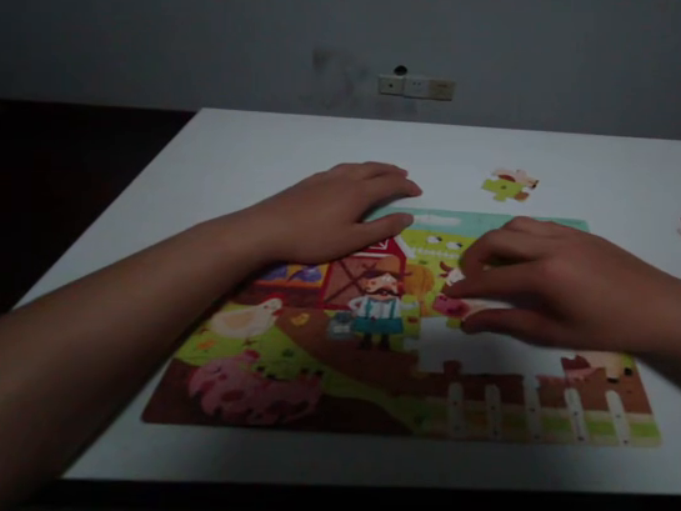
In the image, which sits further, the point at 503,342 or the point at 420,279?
the point at 420,279

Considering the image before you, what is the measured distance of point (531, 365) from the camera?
0.257m

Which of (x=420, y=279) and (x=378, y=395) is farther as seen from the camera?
(x=420, y=279)

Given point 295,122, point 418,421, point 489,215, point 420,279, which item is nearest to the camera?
point 418,421

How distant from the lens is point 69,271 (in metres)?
0.342

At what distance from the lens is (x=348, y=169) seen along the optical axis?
35.0 cm

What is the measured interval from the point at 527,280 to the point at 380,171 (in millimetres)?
187

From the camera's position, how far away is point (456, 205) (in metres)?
0.354

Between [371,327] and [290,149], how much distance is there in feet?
0.839

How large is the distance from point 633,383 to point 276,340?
0.246 m

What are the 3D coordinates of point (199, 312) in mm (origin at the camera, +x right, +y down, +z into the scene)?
(-88, 47, 293)

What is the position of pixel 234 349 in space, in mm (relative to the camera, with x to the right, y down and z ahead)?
(-66, 81, 294)

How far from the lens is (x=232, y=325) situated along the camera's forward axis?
0.306m

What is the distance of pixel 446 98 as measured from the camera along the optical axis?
1173mm

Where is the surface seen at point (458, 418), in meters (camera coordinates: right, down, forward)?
(0.075, 0.130, 0.245)

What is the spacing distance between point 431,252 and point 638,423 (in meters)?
0.203

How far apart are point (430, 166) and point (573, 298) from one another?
0.803 ft

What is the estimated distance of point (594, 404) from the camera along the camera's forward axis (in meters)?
0.237

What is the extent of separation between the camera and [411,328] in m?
0.286

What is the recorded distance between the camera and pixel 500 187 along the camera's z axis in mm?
363

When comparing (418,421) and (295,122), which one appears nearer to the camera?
(418,421)

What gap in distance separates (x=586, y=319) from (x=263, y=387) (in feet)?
0.678

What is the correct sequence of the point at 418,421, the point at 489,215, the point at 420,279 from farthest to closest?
1. the point at 489,215
2. the point at 420,279
3. the point at 418,421
